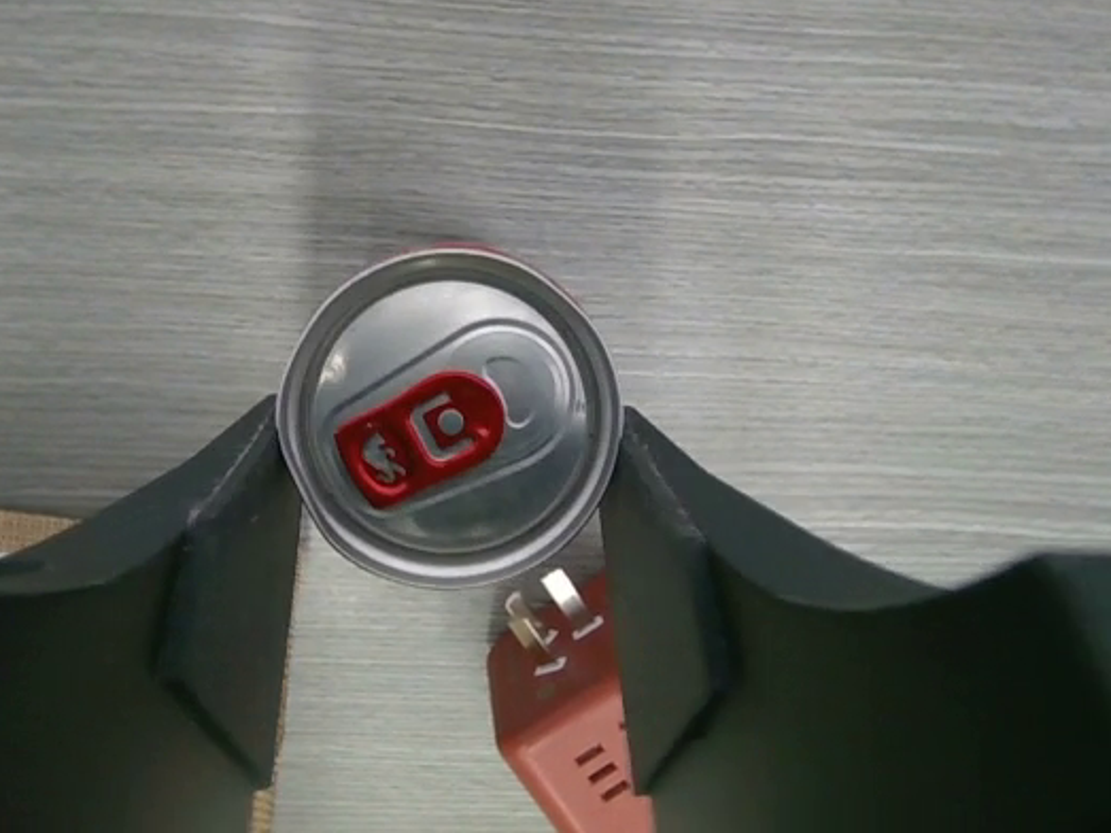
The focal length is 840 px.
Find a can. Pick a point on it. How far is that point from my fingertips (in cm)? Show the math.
Where the fingertips would meet: pixel (457, 422), depth ~ 14.9 cm
Can: pixel (449, 406), depth ~ 11.9 cm
Ahead = object depth - fingertip depth = 11.9 - 14.9 = -3.0 cm
Right of the fingertips ~ -0.1 cm
Down from the fingertips ~ -0.6 cm
Distance = sqrt(ahead**2 + right**2 + down**2) = sqrt((-3.0)**2 + (-0.1)**2 + (-0.6)**2) = 3.1 cm
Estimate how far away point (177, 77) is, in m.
0.24
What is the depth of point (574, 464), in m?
0.11
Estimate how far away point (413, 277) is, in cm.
12.1
